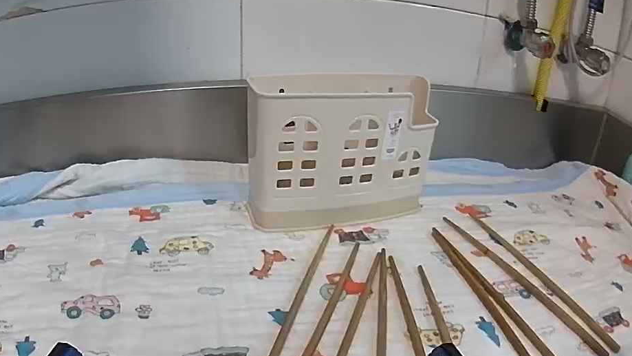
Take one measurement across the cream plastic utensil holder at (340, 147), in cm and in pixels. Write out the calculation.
Actual size ≈ 15.4 cm
Edges: (341, 73), (343, 224)
Size in pixels = √((343 − 341)² + (224 − 73)²) = 151 px
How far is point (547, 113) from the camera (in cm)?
53.4
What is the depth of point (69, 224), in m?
0.428
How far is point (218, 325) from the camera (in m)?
0.322
